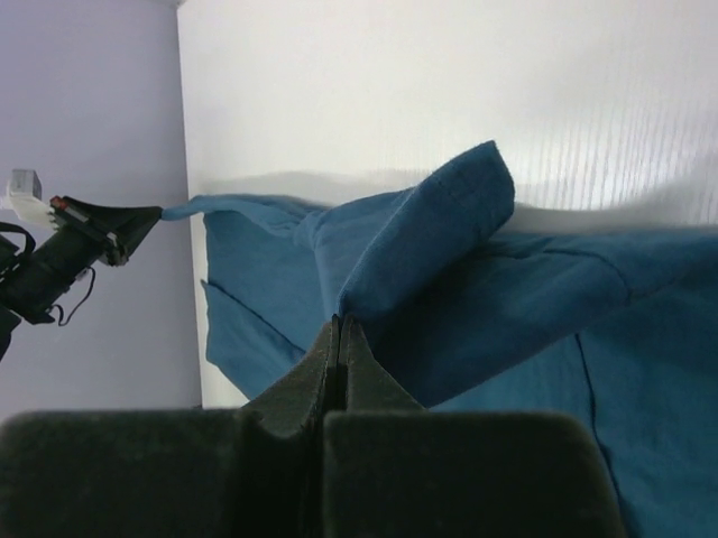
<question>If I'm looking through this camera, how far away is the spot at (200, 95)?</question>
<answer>Depth: 0.652 metres.</answer>
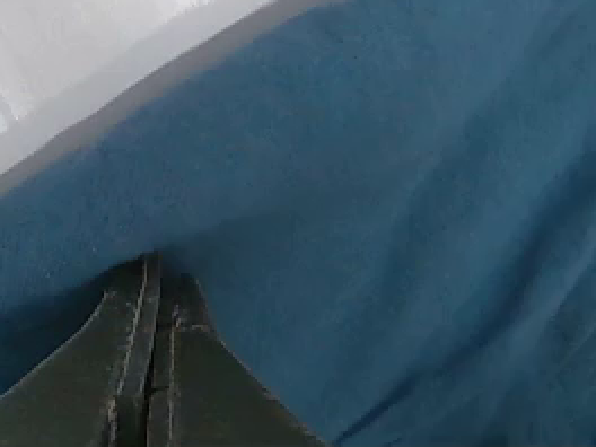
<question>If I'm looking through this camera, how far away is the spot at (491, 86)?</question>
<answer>Depth: 0.165 metres.</answer>
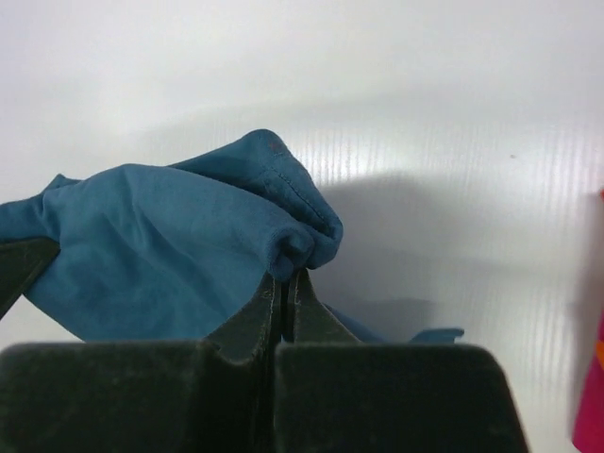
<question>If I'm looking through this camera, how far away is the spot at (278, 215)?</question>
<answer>Depth: 0.133 metres.</answer>
